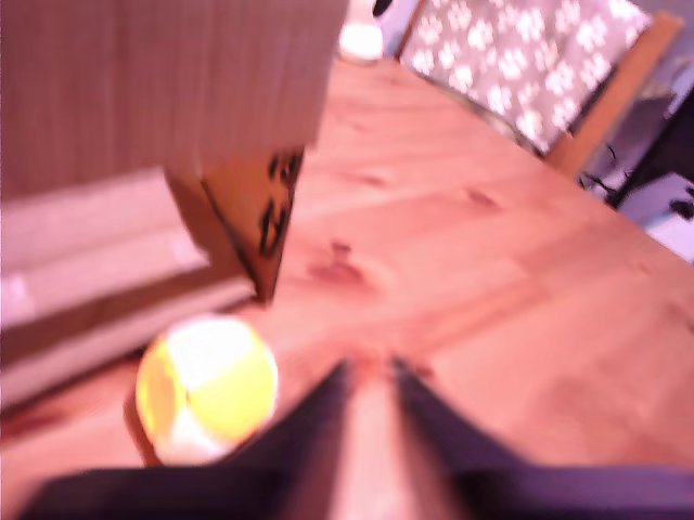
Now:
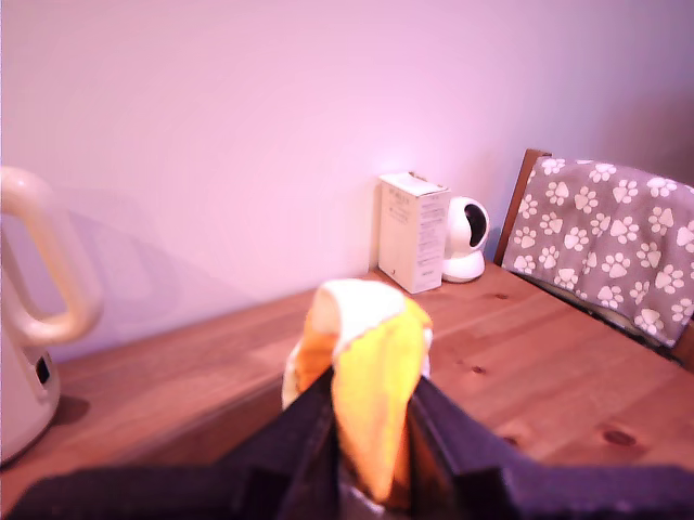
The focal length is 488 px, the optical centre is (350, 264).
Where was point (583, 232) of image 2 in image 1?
[489, 27]
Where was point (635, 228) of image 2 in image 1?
[541, 25]
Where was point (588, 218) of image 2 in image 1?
[497, 11]
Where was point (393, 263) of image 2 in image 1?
hidden
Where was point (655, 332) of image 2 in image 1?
[534, 137]
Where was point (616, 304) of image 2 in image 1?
[503, 110]
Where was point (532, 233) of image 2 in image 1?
[439, 26]
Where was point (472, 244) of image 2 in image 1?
[374, 13]
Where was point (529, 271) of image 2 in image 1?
[427, 71]
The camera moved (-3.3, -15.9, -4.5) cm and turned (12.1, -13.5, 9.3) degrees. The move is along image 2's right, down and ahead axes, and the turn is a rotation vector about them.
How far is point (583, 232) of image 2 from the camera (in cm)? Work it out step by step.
Same point in image 1: (489, 27)
Lens distortion: small
Without the rotation = (489, 27) rotated by (-12.1, 13.5, -9.3) degrees = (573, 101)
Shift in y = 101 - 232 = -131 px
Pixels from centre = 101 - 264 = -163 px
Depth = (focal length * move down - pixels from centre * move ahead) / shift = (488 * (-15.9) - (-163) * (-4.5)) / (-131) = (-7759.2 - 733.5) / (-131) = -8492.7 / (-131) = 64.8 cm
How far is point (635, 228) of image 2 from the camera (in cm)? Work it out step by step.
Same point in image 1: (541, 25)
Lens distortion: small
Without the rotation = (541, 25) rotated by (-12.1, 13.5, -9.3) degrees = (628, 86)
Shift in y = 86 - 228 = -142 px
Pixels from centre = 86 - 264 = -178 px
Depth = (focal length * move down - pixels from centre * move ahead) / shift = (488 * (-15.9) - (-178) * (-4.5)) / (-142) = (-7759.2 - 801) / (-142) = -8560.2 / (-142) = 60.3 cm
